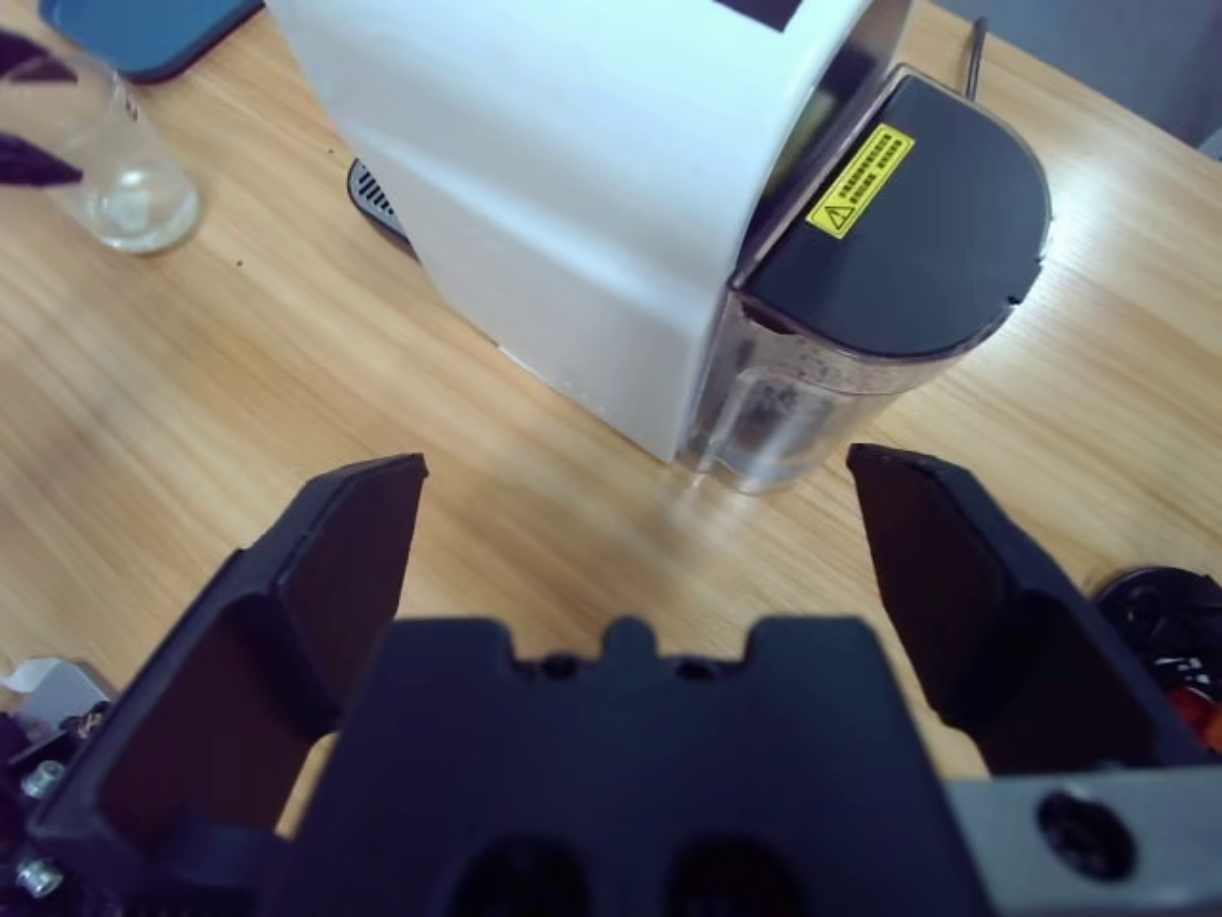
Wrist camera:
depth of the yellow warning label
6.6 in
Determine the physical width of the dark lid.
2.5 in
Tell me the distance from the camera to the dark lid.
6.6 in
